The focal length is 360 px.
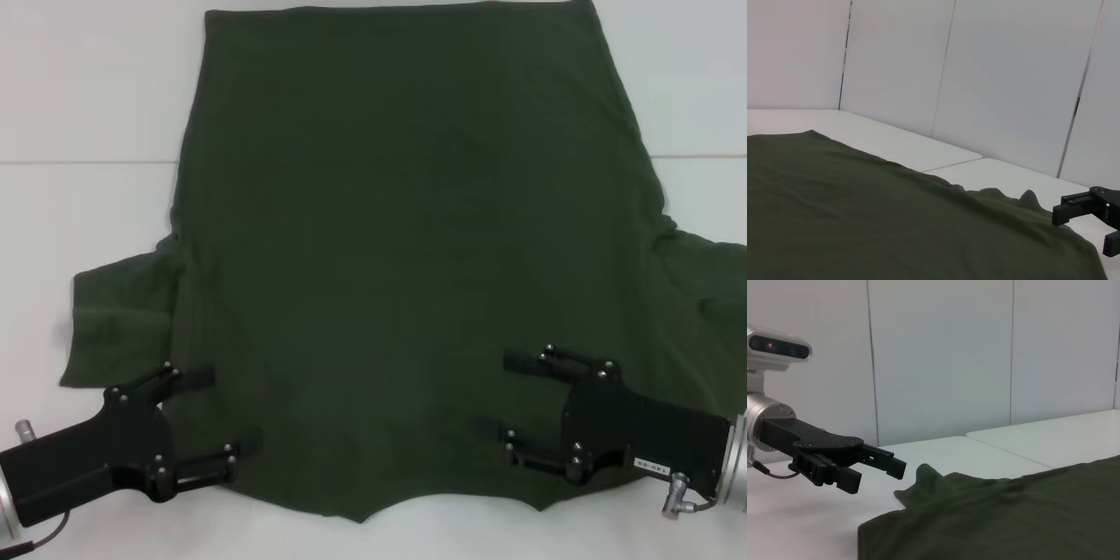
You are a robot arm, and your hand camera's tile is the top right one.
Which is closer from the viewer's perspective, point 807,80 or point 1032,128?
point 1032,128

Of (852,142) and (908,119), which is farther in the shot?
(908,119)

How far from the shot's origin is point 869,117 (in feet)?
3.788

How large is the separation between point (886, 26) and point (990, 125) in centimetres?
44.1

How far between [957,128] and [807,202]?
0.582m

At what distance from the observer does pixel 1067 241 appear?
489 millimetres

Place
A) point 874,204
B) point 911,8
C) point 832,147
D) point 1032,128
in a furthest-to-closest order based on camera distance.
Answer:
point 911,8 → point 1032,128 → point 832,147 → point 874,204

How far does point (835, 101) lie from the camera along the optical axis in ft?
3.918

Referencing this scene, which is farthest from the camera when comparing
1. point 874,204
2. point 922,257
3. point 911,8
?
point 911,8

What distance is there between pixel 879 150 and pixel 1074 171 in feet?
1.470

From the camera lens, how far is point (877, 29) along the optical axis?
1110 millimetres

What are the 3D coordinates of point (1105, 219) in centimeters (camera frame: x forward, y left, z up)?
(43.7, -20.5, -9.4)

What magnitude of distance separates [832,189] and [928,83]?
0.572 metres

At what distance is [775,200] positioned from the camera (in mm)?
463

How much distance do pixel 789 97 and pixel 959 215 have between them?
75.2cm

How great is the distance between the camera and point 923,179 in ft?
2.077

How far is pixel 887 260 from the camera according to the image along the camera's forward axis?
0.373 metres

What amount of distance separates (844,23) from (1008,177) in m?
0.717

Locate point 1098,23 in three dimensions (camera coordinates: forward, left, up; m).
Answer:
(0.794, -0.354, 0.252)

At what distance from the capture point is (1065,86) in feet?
2.752

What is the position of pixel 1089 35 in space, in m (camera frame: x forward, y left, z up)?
(0.805, -0.340, 0.230)

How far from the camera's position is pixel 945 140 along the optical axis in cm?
101.7
